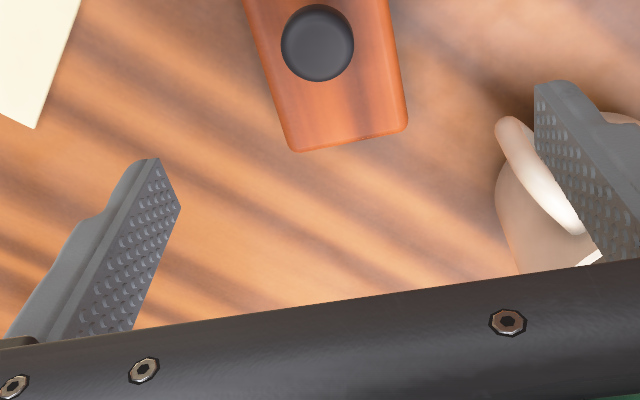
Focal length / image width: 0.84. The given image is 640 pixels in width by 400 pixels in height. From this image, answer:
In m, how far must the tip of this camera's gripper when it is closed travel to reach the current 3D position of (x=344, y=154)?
0.127

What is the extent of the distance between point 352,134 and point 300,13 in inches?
2.85

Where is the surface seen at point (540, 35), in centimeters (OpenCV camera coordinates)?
(10.2, -7.6, 25.1)

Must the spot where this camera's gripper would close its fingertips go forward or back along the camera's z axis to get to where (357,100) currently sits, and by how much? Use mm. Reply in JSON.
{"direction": "forward", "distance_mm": 82}

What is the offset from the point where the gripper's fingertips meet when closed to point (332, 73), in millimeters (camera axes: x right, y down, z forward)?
(-2, -34, 44)

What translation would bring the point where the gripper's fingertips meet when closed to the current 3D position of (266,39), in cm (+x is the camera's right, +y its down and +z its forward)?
(-3.0, -5.4, 6.7)

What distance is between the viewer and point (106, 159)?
29.6 cm

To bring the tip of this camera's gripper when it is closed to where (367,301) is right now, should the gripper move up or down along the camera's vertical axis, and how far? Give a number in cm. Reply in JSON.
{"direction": "down", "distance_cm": 3.0}

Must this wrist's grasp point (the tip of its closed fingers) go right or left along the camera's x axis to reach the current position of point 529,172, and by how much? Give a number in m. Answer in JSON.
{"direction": "right", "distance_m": 0.073}

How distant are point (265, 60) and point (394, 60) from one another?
0.056 meters

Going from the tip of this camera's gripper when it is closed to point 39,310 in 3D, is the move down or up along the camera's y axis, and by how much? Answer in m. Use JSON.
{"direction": "down", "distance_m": 0.038}

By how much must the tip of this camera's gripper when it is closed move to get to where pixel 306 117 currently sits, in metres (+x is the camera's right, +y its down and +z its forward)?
(-0.013, -0.023, 0.088)

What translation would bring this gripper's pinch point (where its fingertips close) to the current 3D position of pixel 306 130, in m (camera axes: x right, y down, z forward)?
(-0.013, -0.018, 0.092)

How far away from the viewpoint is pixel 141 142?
289 mm

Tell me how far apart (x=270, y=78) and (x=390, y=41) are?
55mm

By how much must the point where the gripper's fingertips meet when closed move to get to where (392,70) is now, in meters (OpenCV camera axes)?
(0.025, -0.042, 0.074)

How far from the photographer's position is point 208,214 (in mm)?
315

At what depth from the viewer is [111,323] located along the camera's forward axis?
126 millimetres

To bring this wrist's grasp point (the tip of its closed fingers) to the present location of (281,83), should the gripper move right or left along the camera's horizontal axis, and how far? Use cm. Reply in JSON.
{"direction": "left", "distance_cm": 2.4}

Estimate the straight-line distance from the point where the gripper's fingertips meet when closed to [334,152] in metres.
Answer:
0.126
